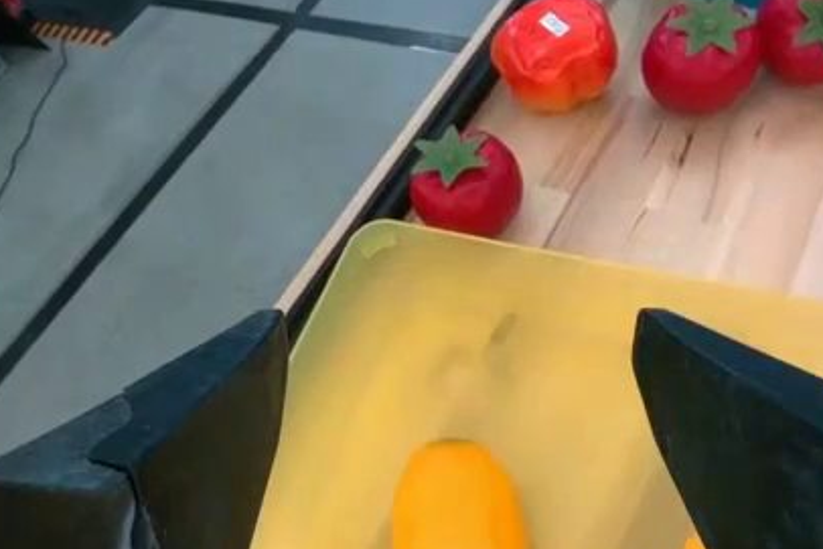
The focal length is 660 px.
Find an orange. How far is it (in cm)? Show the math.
Location: (461, 511)
Endpoints: (392, 513), (524, 513)
Span in the image = 524 - 392 = 132 px
Physical span: about 5.7 cm
Distance = focal length * physical span / span in the image = 660 * 5.7 / 132 = 28.5 cm
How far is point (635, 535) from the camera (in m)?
0.296
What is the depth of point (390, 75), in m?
1.837
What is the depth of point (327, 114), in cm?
181.8
